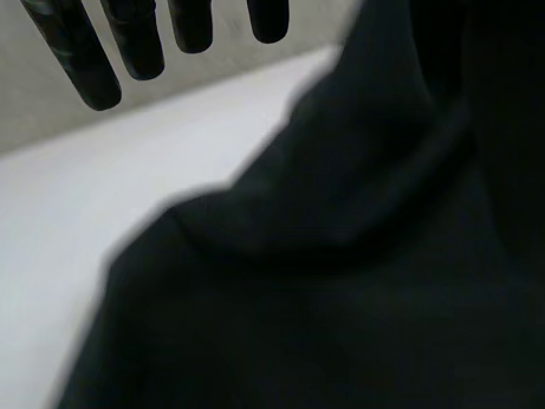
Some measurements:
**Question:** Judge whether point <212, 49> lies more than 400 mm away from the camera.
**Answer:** yes

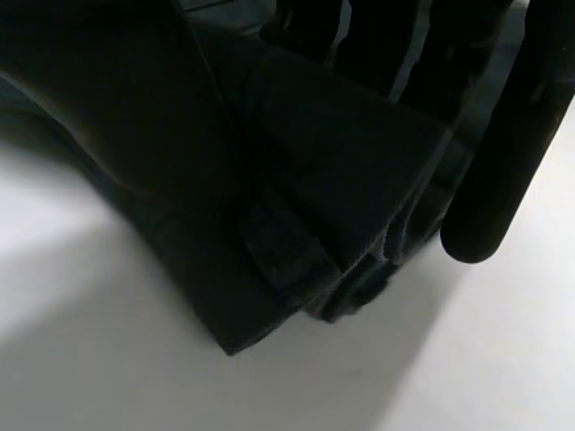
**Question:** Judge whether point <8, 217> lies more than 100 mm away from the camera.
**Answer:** yes

